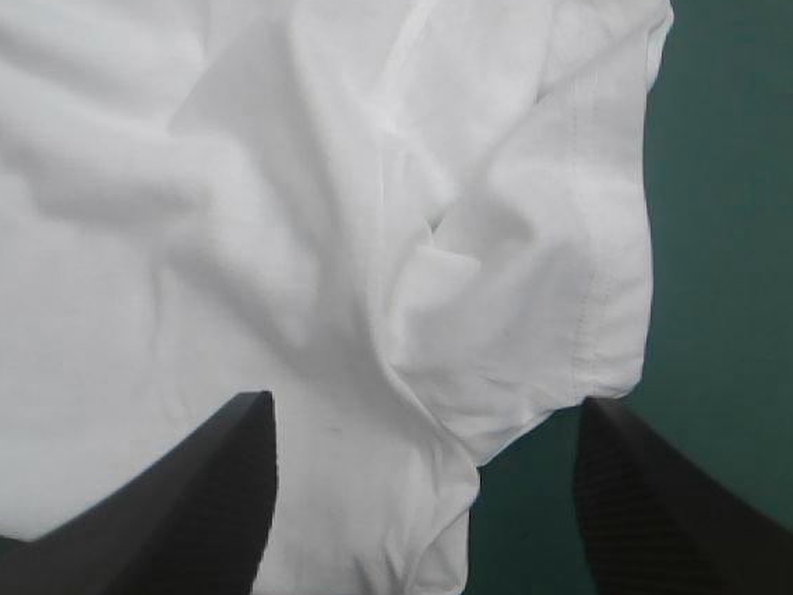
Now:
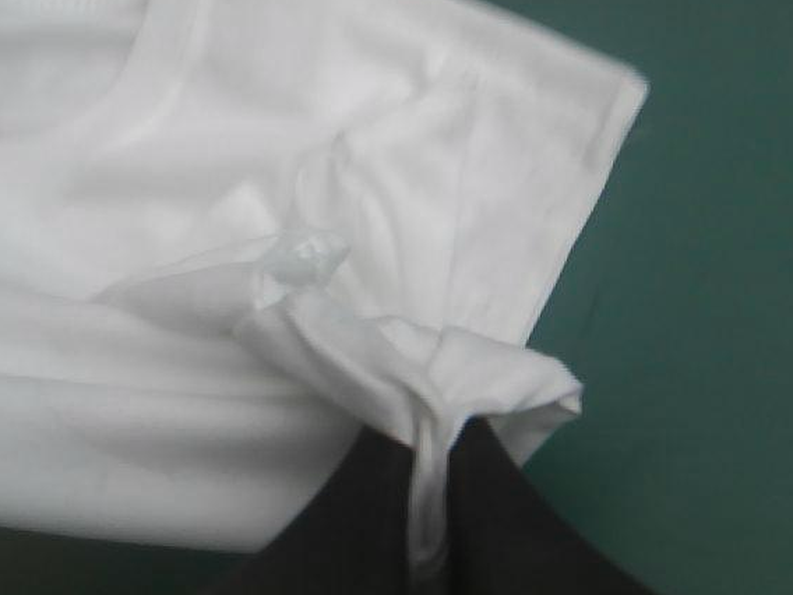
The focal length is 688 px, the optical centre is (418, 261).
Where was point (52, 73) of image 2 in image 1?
out of view
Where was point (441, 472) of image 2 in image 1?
on the gripper
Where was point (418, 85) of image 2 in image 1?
out of view
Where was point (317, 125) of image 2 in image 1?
out of view
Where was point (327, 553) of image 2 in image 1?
on the gripper
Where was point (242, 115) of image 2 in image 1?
out of view
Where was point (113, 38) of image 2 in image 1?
out of view
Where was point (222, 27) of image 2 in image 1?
out of view
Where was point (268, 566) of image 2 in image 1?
on the gripper
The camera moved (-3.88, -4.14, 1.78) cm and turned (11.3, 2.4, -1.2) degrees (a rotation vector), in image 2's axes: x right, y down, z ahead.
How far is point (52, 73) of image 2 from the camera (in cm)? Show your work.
Same point in image 1: out of view, so can't triangulate
Estimated depth ≈ 20.3 cm
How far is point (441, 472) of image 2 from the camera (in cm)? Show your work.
Same point in image 1: it moves with the camera, so can't triangulate
Estimated depth ≈ 9.8 cm
